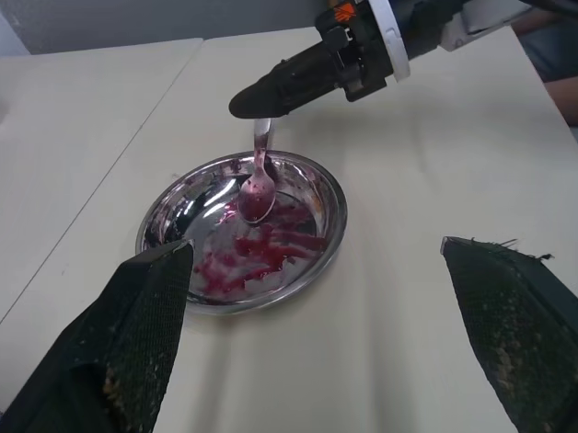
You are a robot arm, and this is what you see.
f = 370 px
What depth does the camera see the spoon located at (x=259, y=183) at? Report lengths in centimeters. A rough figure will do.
27
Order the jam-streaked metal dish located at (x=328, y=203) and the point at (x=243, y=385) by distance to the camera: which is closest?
point at (x=243, y=385)
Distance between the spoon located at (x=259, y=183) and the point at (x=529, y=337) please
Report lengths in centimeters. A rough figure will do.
22
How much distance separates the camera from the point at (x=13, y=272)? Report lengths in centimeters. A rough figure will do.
27
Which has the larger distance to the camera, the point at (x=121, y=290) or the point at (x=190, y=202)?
point at (x=190, y=202)
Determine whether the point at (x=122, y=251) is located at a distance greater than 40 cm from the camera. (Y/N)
N
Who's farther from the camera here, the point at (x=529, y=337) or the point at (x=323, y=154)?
point at (x=323, y=154)
